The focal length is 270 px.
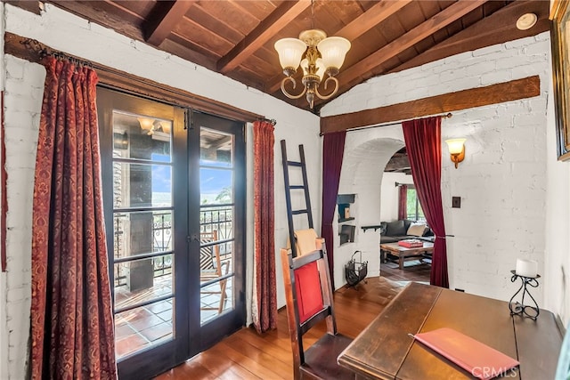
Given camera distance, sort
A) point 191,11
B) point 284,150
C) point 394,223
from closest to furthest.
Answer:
point 191,11 → point 284,150 → point 394,223

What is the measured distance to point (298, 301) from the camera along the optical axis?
1.57 metres

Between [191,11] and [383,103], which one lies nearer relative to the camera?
[191,11]

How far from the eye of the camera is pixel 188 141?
2.18m

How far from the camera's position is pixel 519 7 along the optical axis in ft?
7.55

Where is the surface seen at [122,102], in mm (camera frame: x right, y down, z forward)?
(-1103, -592, 1800)

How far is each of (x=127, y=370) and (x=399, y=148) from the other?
3.92 metres

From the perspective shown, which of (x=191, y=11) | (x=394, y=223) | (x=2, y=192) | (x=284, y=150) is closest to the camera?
(x=2, y=192)

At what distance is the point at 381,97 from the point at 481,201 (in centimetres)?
154

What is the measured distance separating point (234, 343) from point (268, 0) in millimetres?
2823

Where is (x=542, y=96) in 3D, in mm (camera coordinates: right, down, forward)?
(2183, -792, 2246)

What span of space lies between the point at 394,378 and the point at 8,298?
6.08ft

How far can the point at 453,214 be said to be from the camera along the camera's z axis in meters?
2.72

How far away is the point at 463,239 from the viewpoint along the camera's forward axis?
266 cm

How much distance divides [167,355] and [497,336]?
2.16 m

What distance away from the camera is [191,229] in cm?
221

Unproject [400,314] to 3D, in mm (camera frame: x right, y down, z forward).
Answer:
(616, 666, 1417)

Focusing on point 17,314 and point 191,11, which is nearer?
point 17,314

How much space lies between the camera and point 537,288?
88.5 inches

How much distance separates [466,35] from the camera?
2.61 metres

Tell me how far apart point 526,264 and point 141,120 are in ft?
8.36

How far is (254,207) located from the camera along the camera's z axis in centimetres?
268

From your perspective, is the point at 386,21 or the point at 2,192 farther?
the point at 386,21
